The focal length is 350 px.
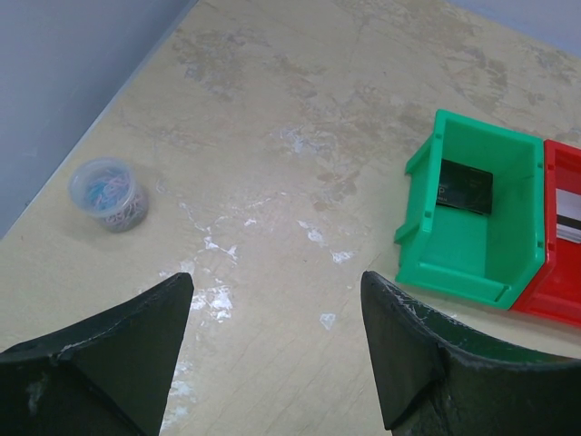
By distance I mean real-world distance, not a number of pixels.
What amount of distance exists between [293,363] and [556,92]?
52.3cm

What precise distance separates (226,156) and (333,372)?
0.263 m

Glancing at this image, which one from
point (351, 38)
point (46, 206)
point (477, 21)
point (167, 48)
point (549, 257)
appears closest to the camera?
point (549, 257)

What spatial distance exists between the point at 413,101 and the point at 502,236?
0.688 ft

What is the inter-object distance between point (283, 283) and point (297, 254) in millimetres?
35

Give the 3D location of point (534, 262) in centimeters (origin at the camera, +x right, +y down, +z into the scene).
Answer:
(22.3, 3.9, 32.6)

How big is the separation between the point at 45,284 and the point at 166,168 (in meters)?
0.169

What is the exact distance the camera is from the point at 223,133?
1.394 ft

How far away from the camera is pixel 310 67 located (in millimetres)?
473

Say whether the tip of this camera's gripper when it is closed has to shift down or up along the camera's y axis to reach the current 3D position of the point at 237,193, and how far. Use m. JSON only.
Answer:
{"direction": "up", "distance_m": 0.056}

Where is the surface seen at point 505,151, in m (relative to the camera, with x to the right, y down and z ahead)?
(0.234, -0.078, 0.389)

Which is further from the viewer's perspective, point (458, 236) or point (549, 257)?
point (458, 236)

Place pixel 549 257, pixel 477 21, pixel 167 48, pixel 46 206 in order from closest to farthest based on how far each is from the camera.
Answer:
pixel 549 257
pixel 46 206
pixel 167 48
pixel 477 21

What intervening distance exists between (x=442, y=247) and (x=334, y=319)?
15.1 cm

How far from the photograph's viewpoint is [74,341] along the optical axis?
0.247 ft

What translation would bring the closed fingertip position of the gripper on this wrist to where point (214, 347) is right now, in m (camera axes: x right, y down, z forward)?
(-0.070, 0.099, 0.196)

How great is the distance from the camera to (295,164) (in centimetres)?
42.0

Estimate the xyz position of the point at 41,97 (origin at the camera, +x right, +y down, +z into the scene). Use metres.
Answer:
(-0.262, -0.127, 0.360)

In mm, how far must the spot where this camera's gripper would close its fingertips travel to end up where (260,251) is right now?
234

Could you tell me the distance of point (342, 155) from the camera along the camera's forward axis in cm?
43.2

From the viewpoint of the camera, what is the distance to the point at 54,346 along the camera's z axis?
71mm

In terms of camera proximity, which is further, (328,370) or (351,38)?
(351,38)

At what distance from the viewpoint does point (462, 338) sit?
7.9 centimetres

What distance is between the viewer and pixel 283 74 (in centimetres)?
46.5

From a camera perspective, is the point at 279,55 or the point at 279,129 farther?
the point at 279,55

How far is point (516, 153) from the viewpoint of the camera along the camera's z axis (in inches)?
15.24

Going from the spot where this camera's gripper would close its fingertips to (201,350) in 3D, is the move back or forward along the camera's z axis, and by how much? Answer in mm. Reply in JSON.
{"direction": "forward", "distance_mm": 194}
